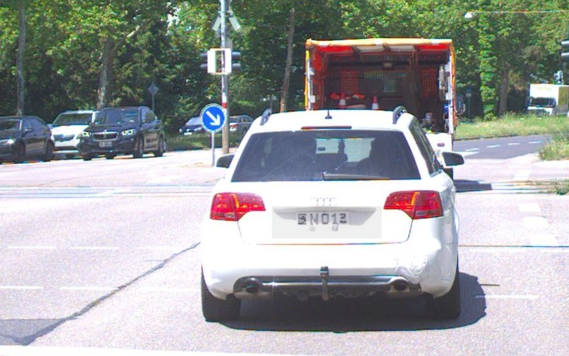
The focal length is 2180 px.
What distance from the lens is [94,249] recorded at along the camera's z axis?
2132 cm

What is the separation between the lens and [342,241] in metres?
13.7

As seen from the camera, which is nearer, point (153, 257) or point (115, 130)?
point (153, 257)

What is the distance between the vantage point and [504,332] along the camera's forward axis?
14.0 metres

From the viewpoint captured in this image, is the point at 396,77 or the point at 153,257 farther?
the point at 396,77

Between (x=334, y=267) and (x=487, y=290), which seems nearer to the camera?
(x=334, y=267)

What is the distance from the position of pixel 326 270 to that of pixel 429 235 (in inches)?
27.4

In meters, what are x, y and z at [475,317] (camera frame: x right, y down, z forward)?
(1.26, 0.92, 14.46)

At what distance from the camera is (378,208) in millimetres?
13754

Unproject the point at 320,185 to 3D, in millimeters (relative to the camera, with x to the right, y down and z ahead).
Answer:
(228, 51, 13807)

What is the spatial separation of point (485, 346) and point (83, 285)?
504cm

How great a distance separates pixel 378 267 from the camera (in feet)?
44.9

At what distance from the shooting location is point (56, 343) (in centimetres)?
1376

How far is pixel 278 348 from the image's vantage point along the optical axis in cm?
1341

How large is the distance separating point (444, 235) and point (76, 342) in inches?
95.8

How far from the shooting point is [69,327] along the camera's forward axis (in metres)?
14.6

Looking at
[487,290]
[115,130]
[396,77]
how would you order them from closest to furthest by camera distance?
[487,290]
[396,77]
[115,130]

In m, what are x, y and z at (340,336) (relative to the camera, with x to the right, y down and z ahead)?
(0.36, 1.01, 14.03)

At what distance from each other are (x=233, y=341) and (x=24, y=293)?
375 cm

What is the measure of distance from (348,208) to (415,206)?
0.42 meters

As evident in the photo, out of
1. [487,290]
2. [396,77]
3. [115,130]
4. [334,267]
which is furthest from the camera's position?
[115,130]

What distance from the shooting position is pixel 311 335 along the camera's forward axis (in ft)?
46.1

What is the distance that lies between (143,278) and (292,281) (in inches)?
185
